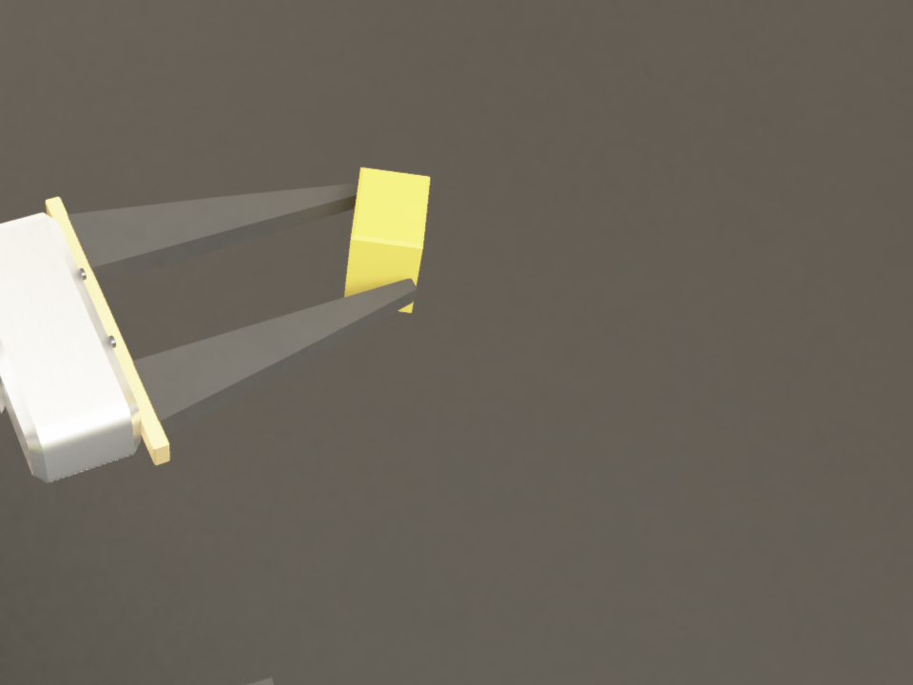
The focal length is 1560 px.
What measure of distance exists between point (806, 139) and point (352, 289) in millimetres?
1928

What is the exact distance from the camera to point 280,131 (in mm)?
2414

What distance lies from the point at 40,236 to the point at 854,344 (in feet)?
5.59

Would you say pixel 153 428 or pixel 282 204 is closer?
pixel 153 428

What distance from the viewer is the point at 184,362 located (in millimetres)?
588

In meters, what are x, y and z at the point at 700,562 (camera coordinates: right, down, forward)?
(0.295, 0.266, 1.889)

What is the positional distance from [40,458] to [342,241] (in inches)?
67.10

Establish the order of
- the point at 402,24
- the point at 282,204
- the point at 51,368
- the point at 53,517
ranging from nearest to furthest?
the point at 51,368, the point at 282,204, the point at 53,517, the point at 402,24

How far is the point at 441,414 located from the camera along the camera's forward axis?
203.4 centimetres

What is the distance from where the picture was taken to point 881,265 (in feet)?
7.41

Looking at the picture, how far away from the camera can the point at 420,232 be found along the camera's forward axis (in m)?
0.62

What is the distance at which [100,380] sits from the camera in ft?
1.86

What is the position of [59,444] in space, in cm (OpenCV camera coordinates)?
(-14.1, 3.6, 55.5)

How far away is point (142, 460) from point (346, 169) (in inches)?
24.18

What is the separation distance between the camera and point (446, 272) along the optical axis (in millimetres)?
2215

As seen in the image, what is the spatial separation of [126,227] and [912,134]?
2.05 m

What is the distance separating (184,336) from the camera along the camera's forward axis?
211.1cm

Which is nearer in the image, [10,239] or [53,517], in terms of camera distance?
[10,239]

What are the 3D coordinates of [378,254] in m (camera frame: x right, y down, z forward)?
(-0.031, -0.035, 0.620)

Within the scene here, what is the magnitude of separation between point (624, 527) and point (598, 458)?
0.366 ft

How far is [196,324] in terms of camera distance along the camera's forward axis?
2.13 metres

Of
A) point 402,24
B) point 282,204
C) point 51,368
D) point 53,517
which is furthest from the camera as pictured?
point 402,24

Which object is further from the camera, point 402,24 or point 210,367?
point 402,24
